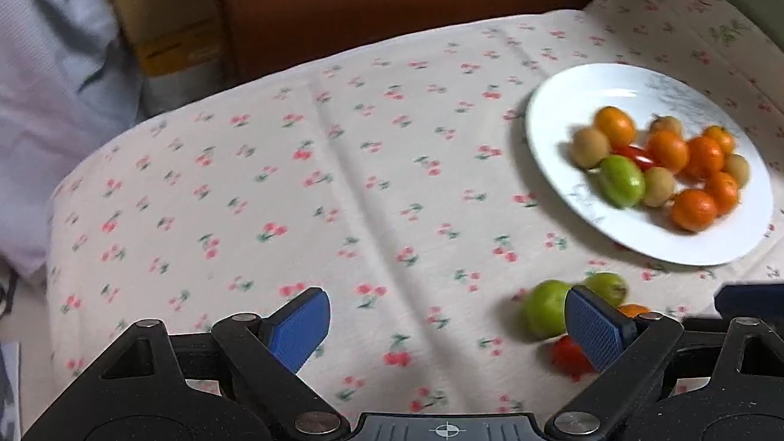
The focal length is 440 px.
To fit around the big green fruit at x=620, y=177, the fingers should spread 3.5 centimetres.
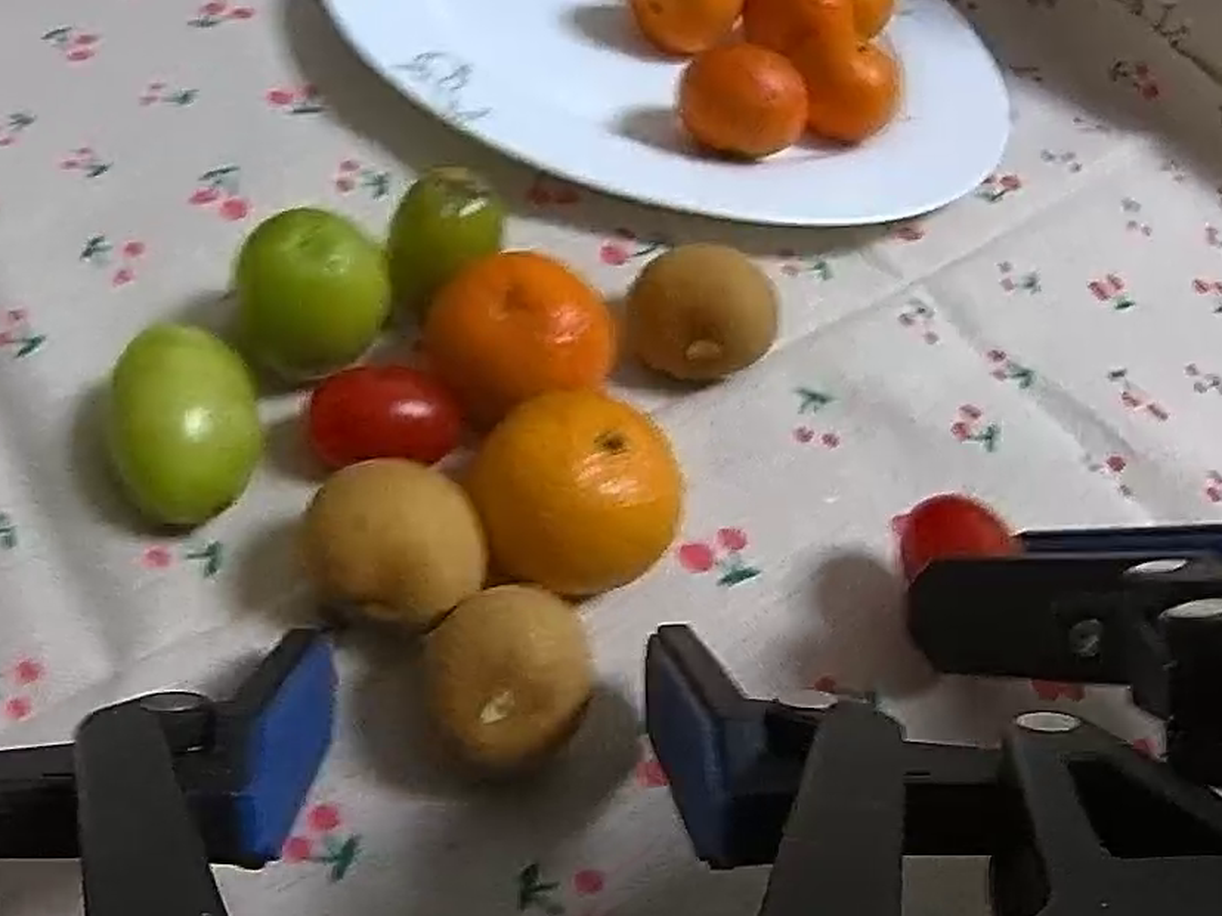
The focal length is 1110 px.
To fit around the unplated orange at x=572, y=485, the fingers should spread 3.3 centimetres.
